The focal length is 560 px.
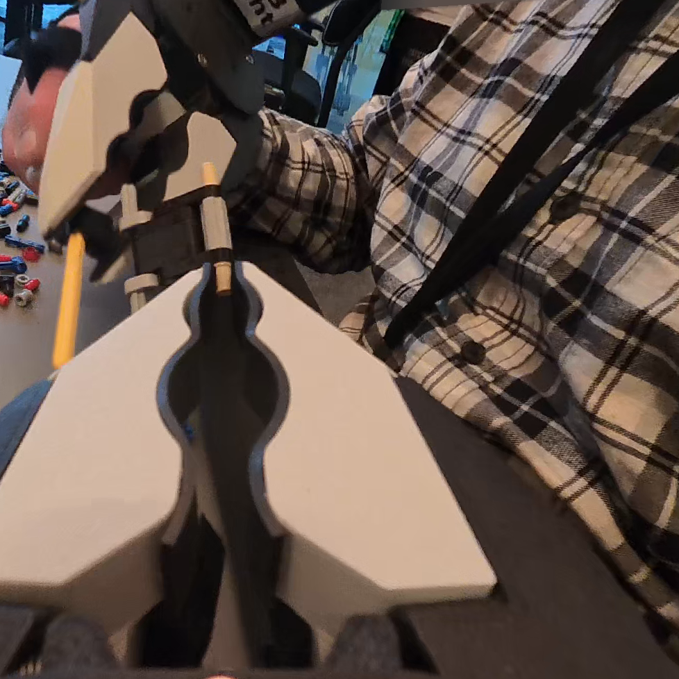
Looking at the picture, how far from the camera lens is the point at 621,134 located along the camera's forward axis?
26.8 cm

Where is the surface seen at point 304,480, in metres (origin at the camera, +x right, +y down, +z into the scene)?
(-0.006, 0.019, 0.077)

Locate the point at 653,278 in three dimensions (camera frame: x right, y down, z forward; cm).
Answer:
(11.3, -2.4, 24.1)

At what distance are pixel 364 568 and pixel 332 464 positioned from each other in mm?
16

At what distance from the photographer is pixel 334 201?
428mm

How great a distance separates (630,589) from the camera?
0.249 metres

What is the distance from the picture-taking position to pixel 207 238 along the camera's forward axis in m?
0.150

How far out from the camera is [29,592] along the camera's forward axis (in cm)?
5.8

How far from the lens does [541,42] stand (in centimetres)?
32.4

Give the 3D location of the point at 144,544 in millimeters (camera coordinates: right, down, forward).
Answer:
(-24, 25, 65)

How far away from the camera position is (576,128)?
0.292m

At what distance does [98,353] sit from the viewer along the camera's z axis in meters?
0.094

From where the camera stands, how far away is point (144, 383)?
8.9 centimetres
